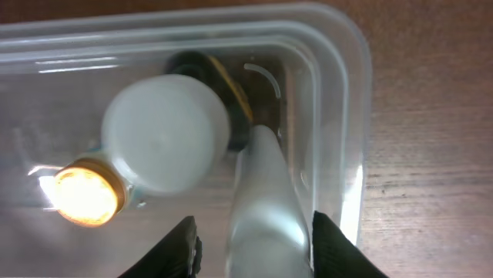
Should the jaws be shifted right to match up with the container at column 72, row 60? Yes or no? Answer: No
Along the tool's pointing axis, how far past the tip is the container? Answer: 107 mm or so.
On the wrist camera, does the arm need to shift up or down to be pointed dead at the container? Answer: Up, in its own frame.
